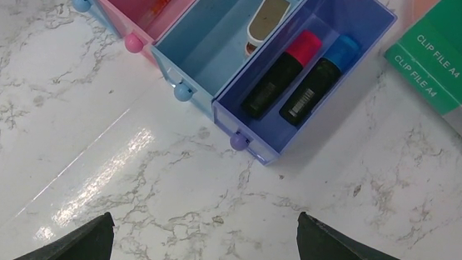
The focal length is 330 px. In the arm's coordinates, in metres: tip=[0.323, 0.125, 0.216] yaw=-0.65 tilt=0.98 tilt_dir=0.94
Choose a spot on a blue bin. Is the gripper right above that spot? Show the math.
Blue bin: pixel (336, 7)
Where the gripper would land: (213, 219)
Error right in the picture: about 0.128 m
Error up in the picture: about 0.209 m
Picture right, in the arm's axes = (cos(yaw), sin(yaw)) = (cos(-0.65), sin(-0.65)) = (0.796, -0.605)
Picture up, in the arm's axes = (-sin(yaw), cos(yaw)) = (0.605, 0.796)
Move = error right * picture right + error up * picture up = 0.128 * (0.796, -0.605) + 0.209 * (0.605, 0.796) = (0.228, 0.089) m
Target = tip + move = (0.323, 0.125) + (0.228, 0.089) = (0.551, 0.214) m
Length of the move = sqrt(0.228^2 + 0.089^2) = 0.245 m
Lined up (within 0.02 m)? 0.245 >= 0.02, so no
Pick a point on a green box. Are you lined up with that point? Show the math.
Green box: pixel (434, 55)
Where the gripper would land: (213, 219)
Error right in the picture: about 0.212 m
Error up in the picture: about 0.151 m
Picture right, in the arm's axes = (cos(yaw), sin(yaw)) = (cos(-0.65), sin(-0.65)) = (0.796, -0.605)
Picture up, in the arm's axes = (-sin(yaw), cos(yaw)) = (0.605, 0.796)
Move = error right * picture right + error up * picture up = 0.212 * (0.796, -0.605) + 0.151 * (0.605, 0.796) = (0.260, -0.008) m
Target = tip + move = (0.323, 0.125) + (0.260, -0.008) = (0.583, 0.117) m
Length of the move = sqrt(0.260^2 + (-0.008)^2) = 0.260 m
Lined up (within 0.02 m)? 0.260 >= 0.02, so no
